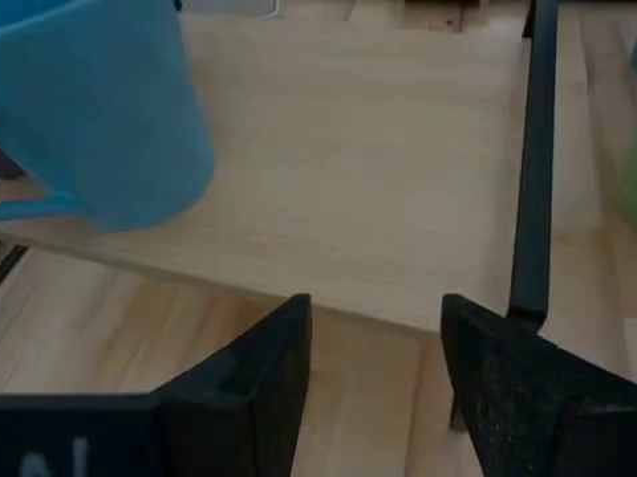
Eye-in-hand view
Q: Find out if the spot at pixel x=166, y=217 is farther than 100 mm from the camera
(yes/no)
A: yes
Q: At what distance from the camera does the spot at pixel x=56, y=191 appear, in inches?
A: Roughly 6.8 in from the viewpoint.
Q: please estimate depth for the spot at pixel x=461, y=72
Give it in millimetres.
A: Looks like 236 mm.
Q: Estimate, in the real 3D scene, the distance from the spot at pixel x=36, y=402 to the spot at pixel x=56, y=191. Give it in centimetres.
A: Looks like 15.8 cm.
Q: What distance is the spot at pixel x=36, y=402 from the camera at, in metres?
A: It's 0.038 m away.
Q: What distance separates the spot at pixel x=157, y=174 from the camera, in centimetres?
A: It's roughly 17.8 cm from the lens.
